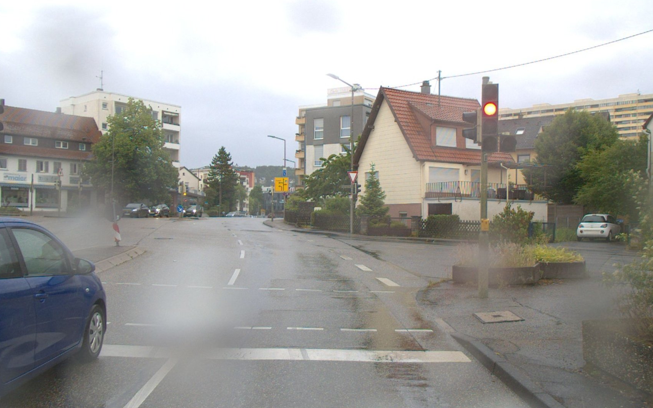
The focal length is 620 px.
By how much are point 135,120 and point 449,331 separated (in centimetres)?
7478

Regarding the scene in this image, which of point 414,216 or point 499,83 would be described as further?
point 414,216

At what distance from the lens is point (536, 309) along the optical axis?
877 cm

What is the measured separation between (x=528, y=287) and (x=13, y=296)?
8.84m

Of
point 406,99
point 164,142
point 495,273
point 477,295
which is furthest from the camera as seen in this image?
point 164,142

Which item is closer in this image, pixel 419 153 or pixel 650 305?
pixel 650 305

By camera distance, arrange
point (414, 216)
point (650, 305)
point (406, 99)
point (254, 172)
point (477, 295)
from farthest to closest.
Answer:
point (254, 172) → point (406, 99) → point (414, 216) → point (477, 295) → point (650, 305)

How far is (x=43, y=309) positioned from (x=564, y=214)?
45.5 meters

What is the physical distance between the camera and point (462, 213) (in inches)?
1374

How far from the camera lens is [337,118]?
68.3 m

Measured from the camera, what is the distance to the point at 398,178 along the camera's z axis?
130ft

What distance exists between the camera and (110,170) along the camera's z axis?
7422 cm

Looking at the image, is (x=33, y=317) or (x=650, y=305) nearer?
(x=33, y=317)

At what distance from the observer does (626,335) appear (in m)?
4.91

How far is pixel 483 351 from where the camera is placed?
258 inches

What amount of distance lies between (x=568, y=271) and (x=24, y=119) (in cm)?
8126

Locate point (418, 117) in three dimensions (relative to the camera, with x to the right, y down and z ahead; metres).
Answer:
(5.95, -5.35, 39.87)

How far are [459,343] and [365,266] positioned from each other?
934cm

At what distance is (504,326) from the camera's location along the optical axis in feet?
25.1

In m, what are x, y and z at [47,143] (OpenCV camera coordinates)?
(-35.37, -7.37, 78.63)

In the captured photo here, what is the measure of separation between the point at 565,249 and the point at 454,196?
22557 mm

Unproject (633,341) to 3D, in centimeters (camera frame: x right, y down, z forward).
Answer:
(242, 104, 484)

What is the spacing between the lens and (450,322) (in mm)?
8401
